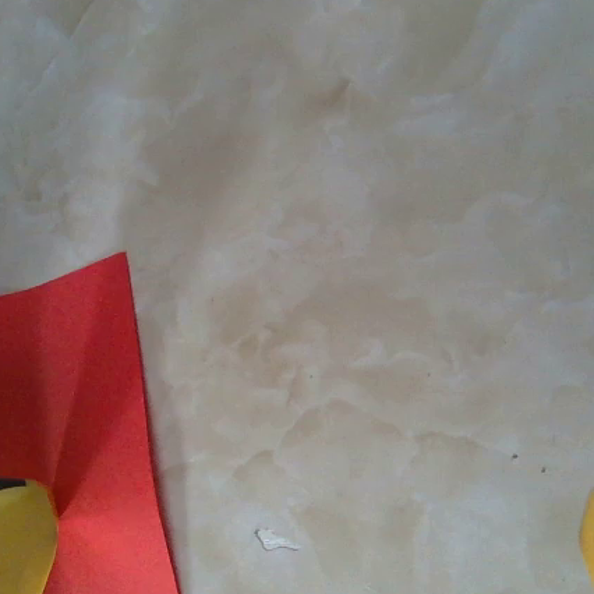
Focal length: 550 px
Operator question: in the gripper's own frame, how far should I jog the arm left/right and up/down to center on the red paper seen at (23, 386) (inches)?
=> 5.3 left; 2.7 down
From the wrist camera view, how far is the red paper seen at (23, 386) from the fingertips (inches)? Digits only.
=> 8.2
